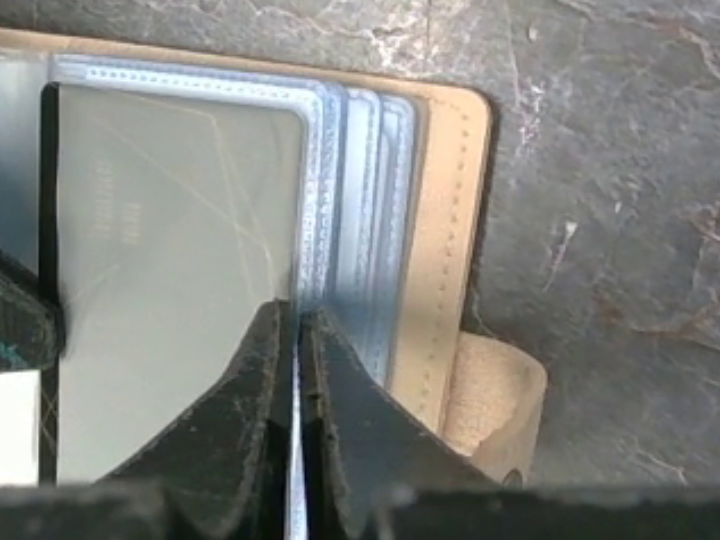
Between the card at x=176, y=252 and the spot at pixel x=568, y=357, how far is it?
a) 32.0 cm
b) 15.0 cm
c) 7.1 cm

c

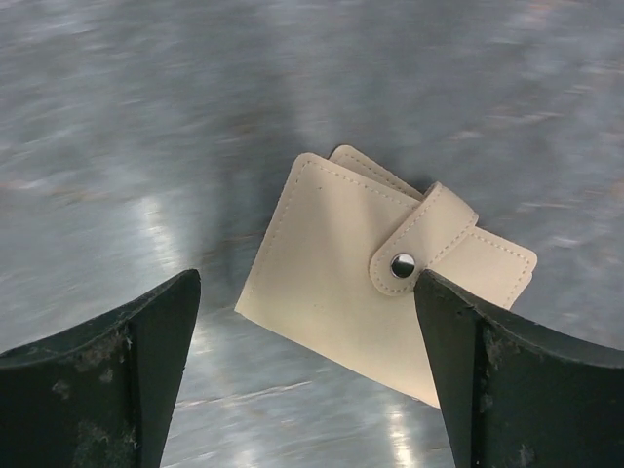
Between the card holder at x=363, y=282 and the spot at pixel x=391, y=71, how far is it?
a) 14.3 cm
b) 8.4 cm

b

